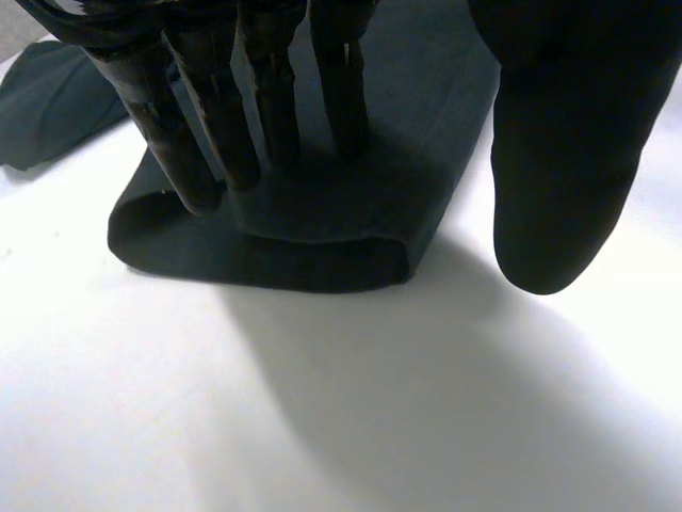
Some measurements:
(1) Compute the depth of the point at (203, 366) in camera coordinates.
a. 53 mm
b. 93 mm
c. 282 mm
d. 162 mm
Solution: d
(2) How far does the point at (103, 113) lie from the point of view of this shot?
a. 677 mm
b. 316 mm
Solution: b
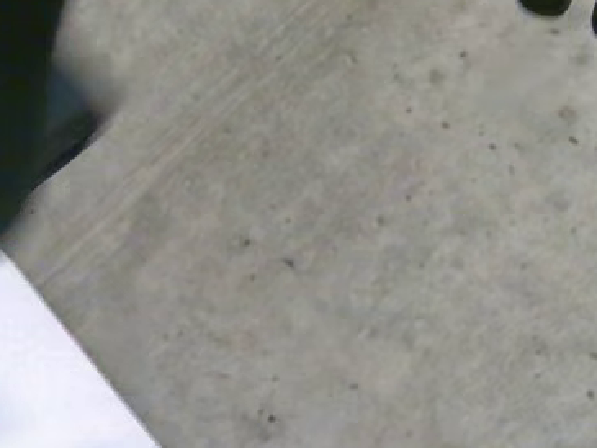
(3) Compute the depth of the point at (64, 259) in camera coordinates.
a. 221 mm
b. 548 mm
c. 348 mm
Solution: b
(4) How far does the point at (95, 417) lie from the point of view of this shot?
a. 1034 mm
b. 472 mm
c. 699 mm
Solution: b
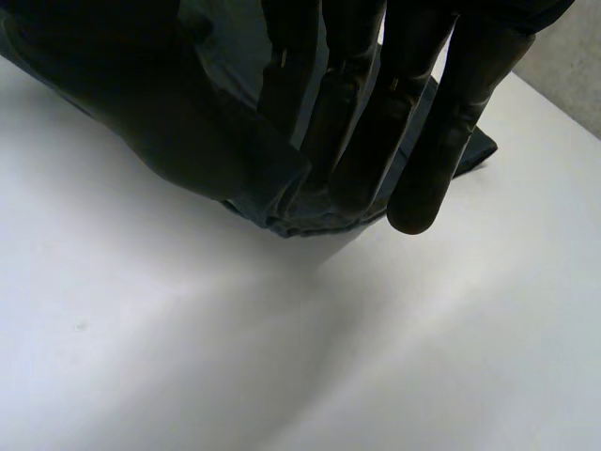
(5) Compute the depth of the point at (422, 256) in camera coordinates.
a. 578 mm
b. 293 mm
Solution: b
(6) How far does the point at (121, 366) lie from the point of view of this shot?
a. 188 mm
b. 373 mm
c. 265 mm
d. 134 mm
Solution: a
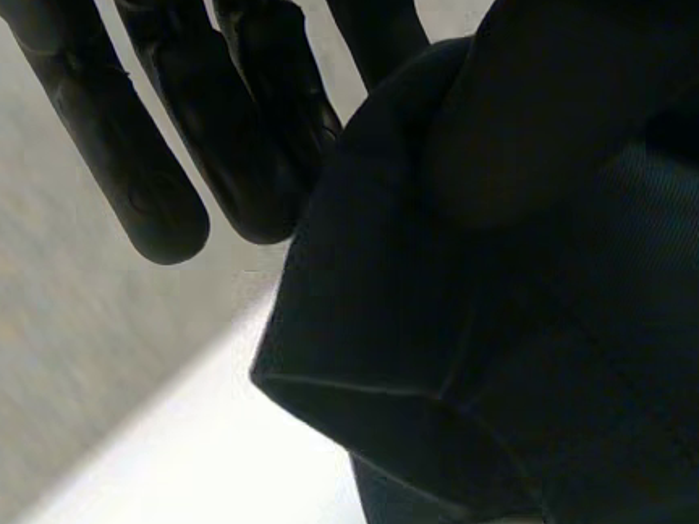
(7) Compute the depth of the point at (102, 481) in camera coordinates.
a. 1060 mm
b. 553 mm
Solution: b
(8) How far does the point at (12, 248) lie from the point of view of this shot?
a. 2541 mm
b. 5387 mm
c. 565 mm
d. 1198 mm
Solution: c
